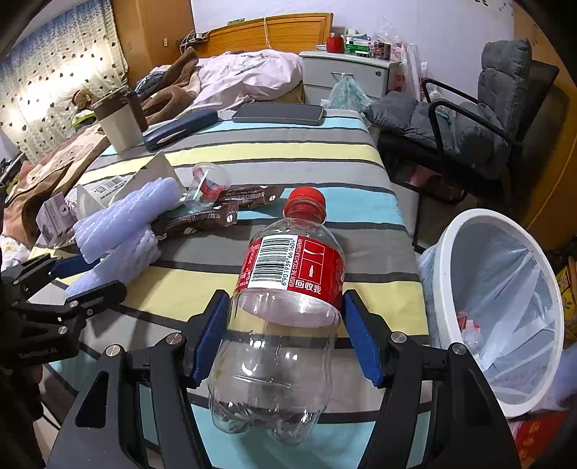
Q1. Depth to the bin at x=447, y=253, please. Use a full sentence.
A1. From the lens, the bin at x=447, y=253 is about 158 millimetres away.

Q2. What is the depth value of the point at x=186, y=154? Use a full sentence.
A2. The point at x=186, y=154 appears at a camera distance of 296 millimetres.

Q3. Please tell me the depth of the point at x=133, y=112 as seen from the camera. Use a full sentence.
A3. From where the picture was taken, the point at x=133, y=112 is about 296 millimetres away.

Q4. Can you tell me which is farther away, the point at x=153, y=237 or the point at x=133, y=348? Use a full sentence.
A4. Of the point at x=153, y=237 and the point at x=133, y=348, the camera is farther from the point at x=153, y=237.

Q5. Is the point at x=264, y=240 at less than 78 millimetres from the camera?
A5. no

